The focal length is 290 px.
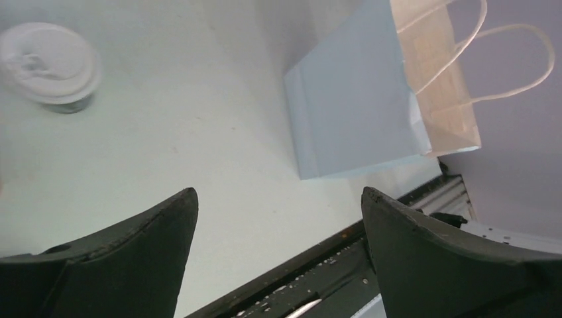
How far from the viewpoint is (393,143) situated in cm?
34.6

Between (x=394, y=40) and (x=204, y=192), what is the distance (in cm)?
34.1

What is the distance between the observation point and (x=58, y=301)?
58 mm

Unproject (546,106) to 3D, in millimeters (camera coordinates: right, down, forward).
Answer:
(560, -114, 599)

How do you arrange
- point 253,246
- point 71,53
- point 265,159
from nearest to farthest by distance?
point 71,53 < point 253,246 < point 265,159

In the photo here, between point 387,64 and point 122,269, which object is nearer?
point 122,269

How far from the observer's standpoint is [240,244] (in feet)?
1.523

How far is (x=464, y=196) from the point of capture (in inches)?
30.81

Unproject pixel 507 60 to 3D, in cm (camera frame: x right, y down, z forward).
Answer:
(50.4, -22.2, 63.0)

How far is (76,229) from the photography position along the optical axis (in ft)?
1.197

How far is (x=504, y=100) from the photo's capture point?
65.5cm

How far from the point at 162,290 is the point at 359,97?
0.347 metres

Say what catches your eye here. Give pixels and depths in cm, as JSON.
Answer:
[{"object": "cup", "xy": [48, 63], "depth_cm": 29.8}, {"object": "table", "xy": [278, 192], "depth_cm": 51.5}]

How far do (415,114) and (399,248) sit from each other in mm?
256

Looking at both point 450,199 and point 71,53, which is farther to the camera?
point 450,199

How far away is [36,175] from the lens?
35.6 cm

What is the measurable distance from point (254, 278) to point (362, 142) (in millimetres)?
278

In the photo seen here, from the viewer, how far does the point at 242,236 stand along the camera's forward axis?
46.8 centimetres
